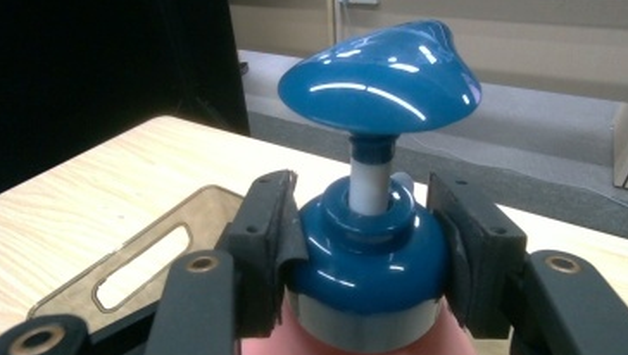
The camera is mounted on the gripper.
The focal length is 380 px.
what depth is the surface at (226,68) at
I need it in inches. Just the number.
54.0
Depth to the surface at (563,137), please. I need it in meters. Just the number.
1.659
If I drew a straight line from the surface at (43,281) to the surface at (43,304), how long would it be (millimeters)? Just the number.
145
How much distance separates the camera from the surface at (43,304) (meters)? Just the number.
0.238
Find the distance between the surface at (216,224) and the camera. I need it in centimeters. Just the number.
34.2
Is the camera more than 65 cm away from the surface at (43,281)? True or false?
false
